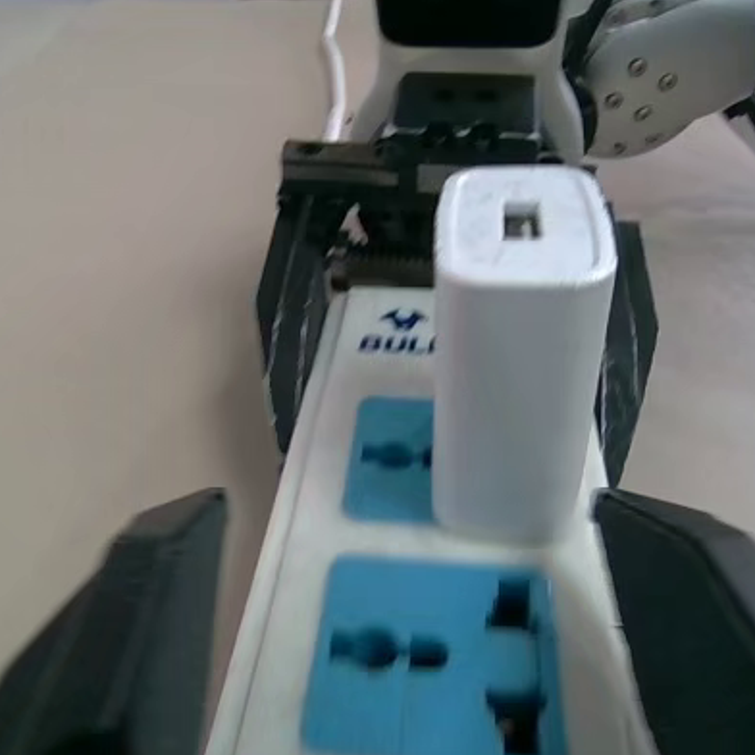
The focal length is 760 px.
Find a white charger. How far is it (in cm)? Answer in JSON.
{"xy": [526, 262], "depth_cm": 9.5}
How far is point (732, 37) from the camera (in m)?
0.236
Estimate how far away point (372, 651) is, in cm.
11.0
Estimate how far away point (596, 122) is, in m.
0.254
